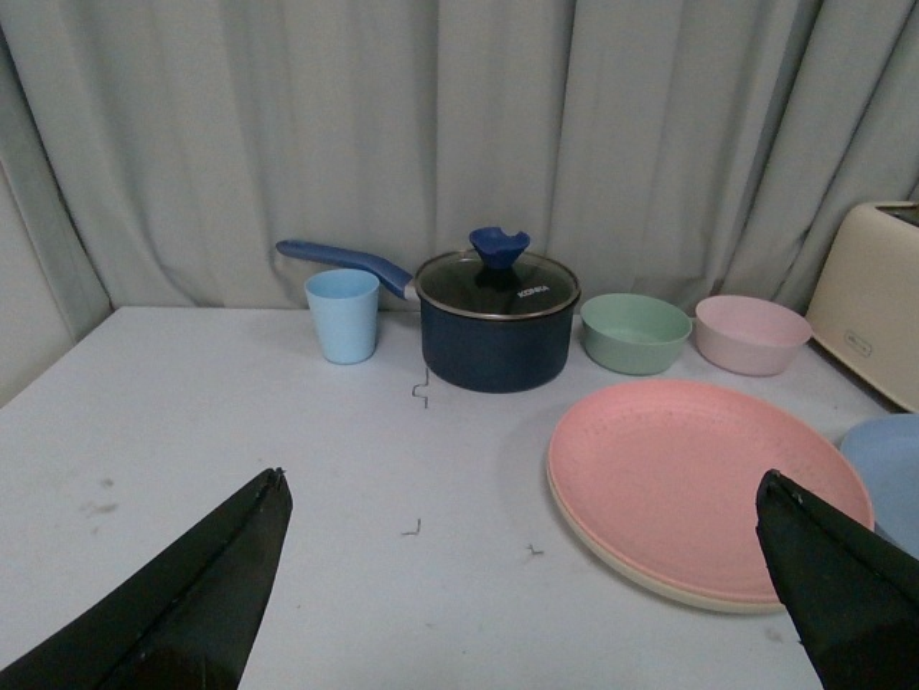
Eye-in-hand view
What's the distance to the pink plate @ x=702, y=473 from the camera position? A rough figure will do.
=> ~467 mm
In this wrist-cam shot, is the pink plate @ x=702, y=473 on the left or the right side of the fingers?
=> right
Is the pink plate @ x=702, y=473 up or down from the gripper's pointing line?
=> down
